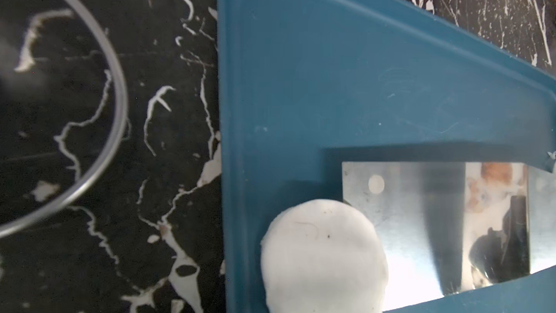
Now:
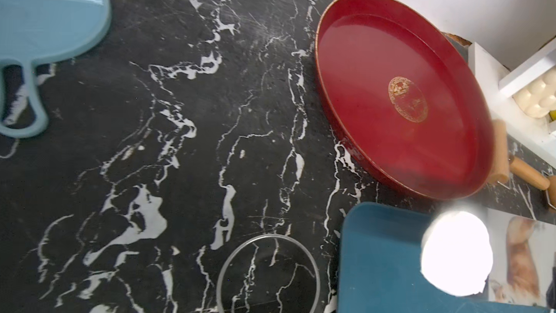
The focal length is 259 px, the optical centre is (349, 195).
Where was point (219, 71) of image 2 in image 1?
out of view
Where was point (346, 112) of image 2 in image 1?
out of view
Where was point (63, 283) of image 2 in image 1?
out of view
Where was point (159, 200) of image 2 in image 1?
out of view
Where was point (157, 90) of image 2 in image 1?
out of view
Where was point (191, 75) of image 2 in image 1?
out of view
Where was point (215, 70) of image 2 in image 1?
out of view
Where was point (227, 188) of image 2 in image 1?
out of view
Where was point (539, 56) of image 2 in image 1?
out of view
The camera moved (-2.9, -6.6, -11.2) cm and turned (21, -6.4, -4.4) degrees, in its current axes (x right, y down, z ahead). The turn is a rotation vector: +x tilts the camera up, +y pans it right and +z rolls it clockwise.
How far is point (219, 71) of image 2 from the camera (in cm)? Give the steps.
In image 1: out of view, so can't triangulate
Depth by eye ≈ 25.0 cm
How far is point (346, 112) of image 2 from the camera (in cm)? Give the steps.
In image 1: out of view, so can't triangulate
Depth by eye ≈ 30.8 cm
